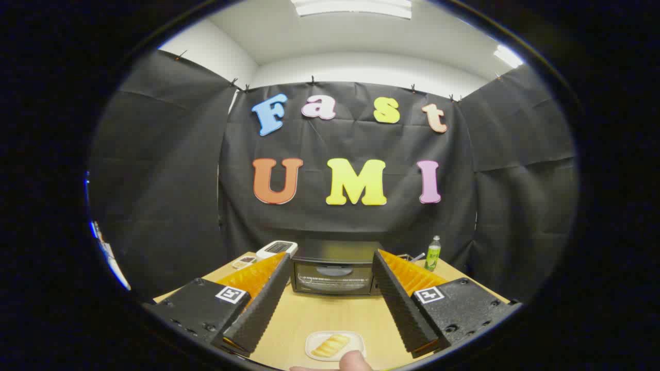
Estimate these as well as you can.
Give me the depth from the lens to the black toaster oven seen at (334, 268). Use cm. 45.2cm
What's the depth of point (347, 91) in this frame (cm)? 104.1cm
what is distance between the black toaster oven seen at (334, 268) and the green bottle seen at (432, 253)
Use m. 0.473m
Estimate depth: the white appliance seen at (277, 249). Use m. 0.616m
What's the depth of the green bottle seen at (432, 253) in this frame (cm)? 59.8cm
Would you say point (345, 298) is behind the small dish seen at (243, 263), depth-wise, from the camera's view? No
